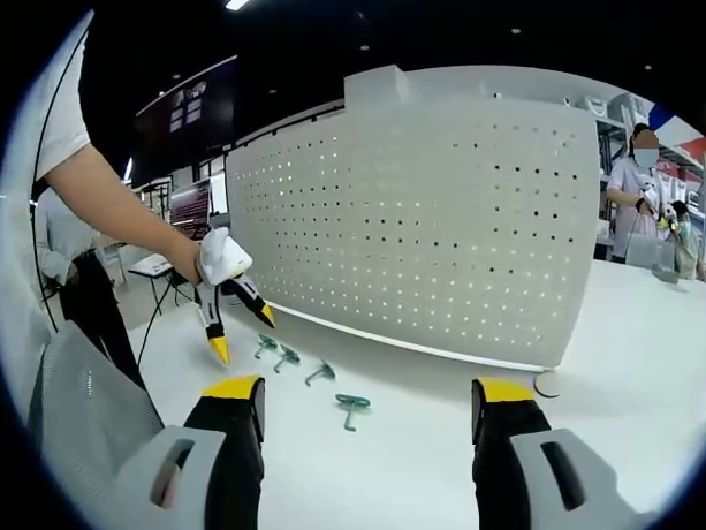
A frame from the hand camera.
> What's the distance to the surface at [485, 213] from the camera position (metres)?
0.262m
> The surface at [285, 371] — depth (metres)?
0.342m
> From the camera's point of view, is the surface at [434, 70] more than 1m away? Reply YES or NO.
YES
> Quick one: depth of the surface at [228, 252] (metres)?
0.321m
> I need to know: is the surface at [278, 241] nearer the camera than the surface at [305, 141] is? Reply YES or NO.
NO
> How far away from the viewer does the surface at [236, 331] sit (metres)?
0.457m
